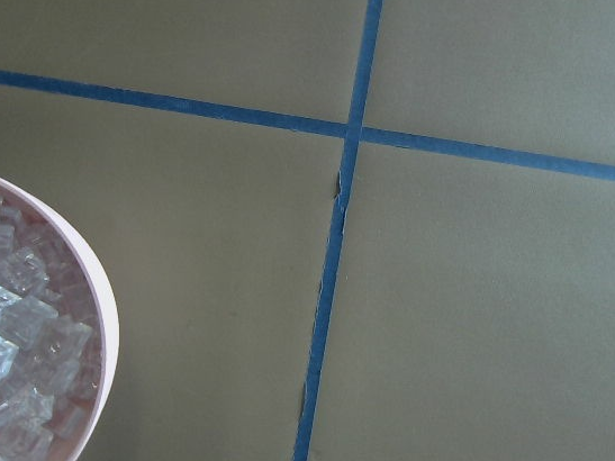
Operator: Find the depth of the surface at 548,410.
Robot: 37.0cm
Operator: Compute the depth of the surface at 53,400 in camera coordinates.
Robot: 31.0cm
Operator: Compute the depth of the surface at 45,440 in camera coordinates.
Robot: 30.9cm
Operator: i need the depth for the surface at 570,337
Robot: 37.0cm
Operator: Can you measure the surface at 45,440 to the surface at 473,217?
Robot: 31.4cm
